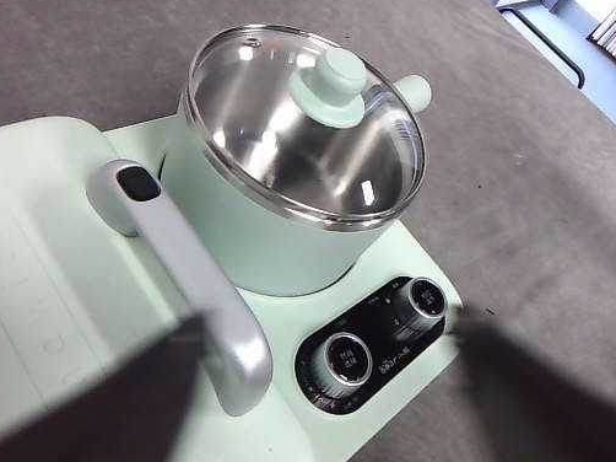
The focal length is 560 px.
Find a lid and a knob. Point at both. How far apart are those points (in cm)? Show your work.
Lid: pixel (302, 123), depth ~ 32.0 cm
Knob: pixel (342, 359), depth ~ 33.0 cm
Offset in the image plane ~ 14.0 cm
Depth offset = 33.0 - 32.0 = 1.0 cm
Total distance = sqrt(offset in the image plane**2 + depth offset**2) = sqrt(14.0**2 + 1.0**2) = 14.0 cm
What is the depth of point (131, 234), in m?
0.295
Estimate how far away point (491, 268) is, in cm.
54.3
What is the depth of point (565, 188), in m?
0.688
